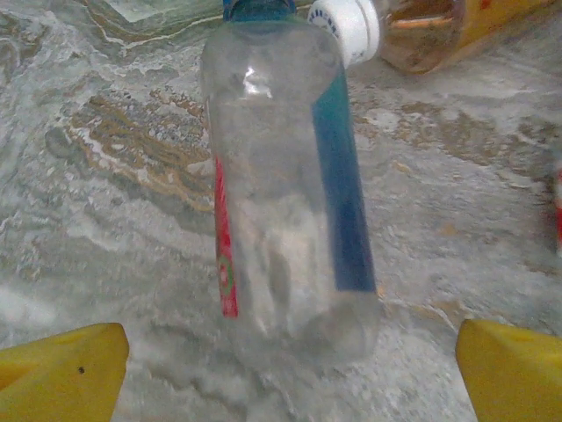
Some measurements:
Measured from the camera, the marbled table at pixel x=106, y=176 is 15.4cm away.
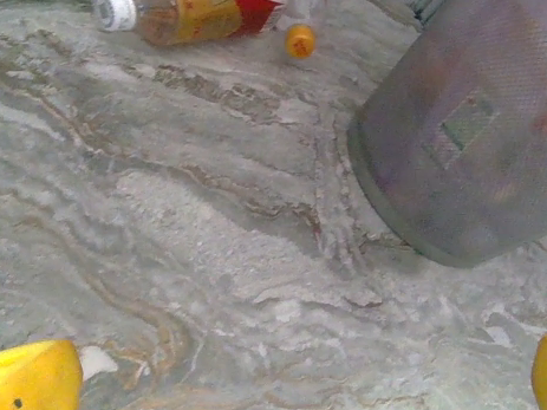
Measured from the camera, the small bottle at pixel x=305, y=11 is 47.1cm away.
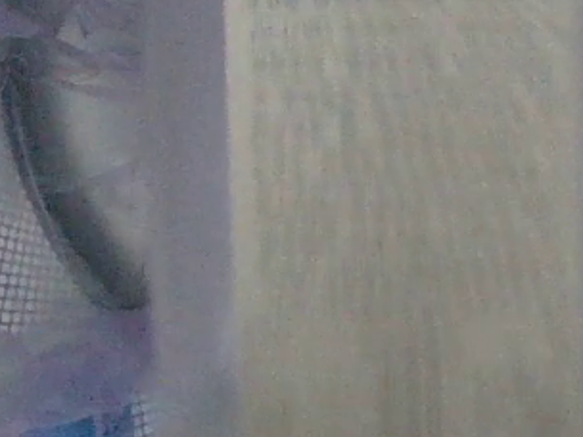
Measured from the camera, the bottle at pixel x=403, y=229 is 8.5cm away.
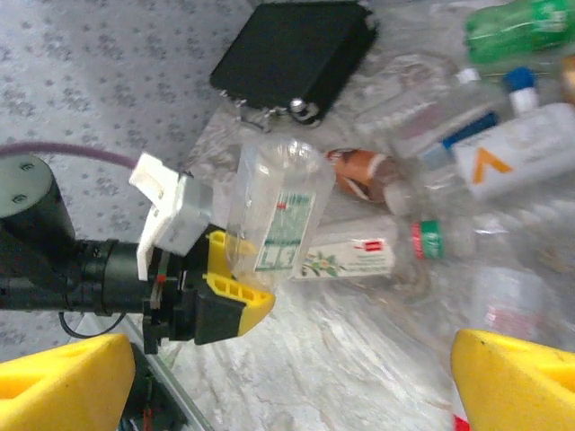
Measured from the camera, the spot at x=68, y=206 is 68.2cm away.
